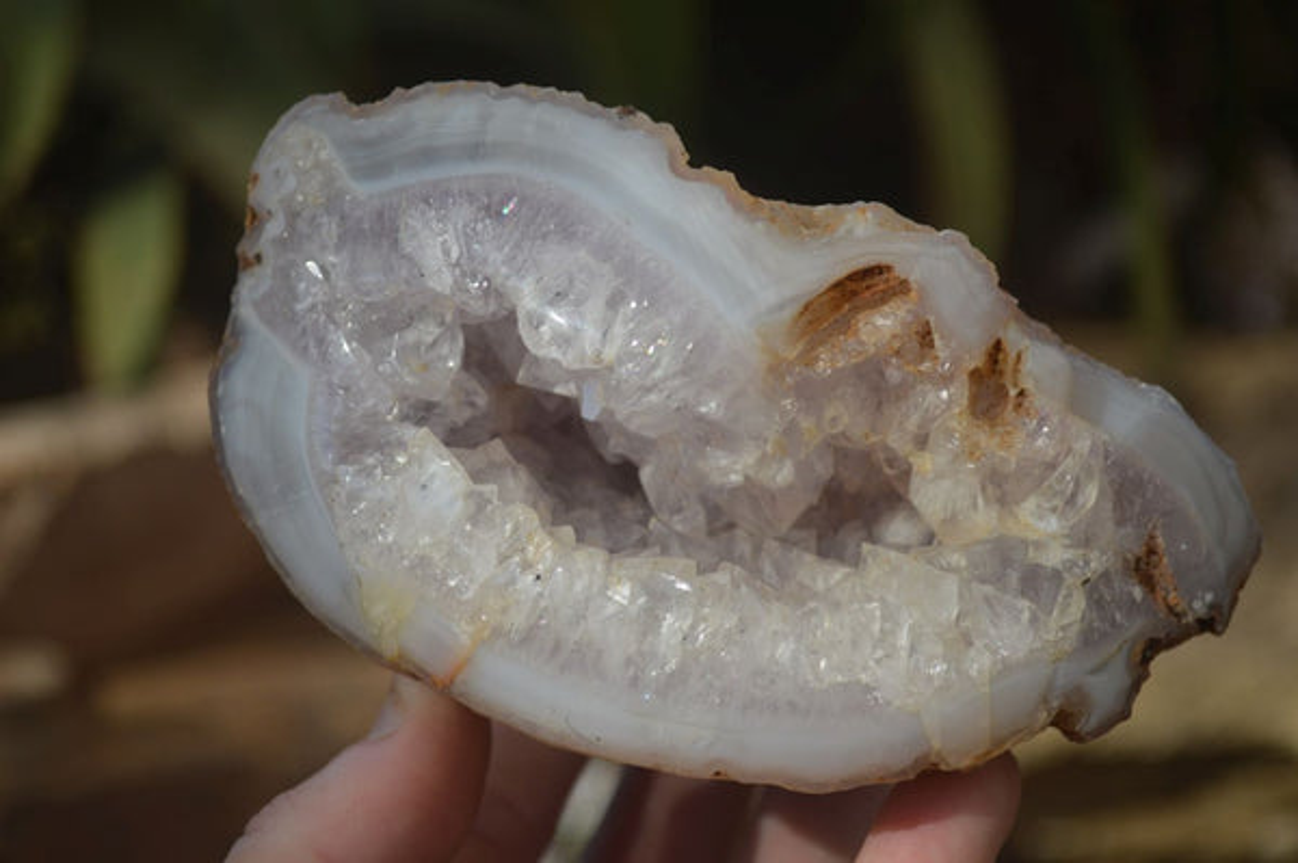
What's the minimum gripper opening that fits around the blurred green leaf near (126, 275)?
Answer: roughly 3.0 centimetres
how long is the white quartz crystal actually, not in the image
Answer: I'd guess 12.9 centimetres.
Let me check the distance from the white quartz crystal near (691, 448) to the blurred green leaf near (126, 275).
Answer: I'd say 39.4 centimetres.
